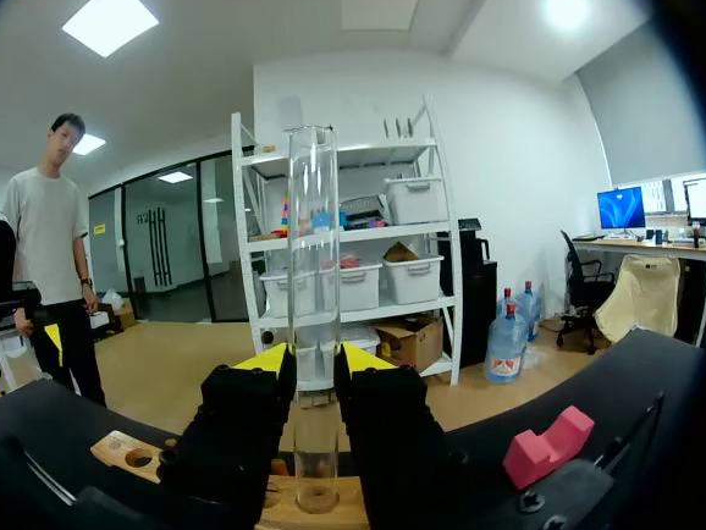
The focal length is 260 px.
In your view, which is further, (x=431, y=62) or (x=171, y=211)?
(x=171, y=211)

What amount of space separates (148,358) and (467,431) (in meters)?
2.79

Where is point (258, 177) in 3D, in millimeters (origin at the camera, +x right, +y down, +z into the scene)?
(-633, -593, 1595)

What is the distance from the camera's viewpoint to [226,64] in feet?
5.15

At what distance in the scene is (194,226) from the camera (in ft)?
9.73

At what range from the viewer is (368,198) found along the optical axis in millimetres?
1411

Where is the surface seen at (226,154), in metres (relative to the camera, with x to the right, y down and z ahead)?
(-1.644, -1.463, 2.891)

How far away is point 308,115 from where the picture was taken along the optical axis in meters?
1.68

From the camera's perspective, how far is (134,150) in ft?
8.49

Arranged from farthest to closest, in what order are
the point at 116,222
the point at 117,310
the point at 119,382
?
1. the point at 116,222
2. the point at 117,310
3. the point at 119,382

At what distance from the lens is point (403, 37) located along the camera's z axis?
144.0 cm

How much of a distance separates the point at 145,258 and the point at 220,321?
1.56 metres

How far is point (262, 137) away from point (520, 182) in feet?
7.16

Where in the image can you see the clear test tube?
[313,274]

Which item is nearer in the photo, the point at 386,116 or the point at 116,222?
the point at 386,116

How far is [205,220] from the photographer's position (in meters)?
2.96

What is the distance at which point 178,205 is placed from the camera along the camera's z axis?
114.98 inches

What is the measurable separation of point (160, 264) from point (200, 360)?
1939 millimetres
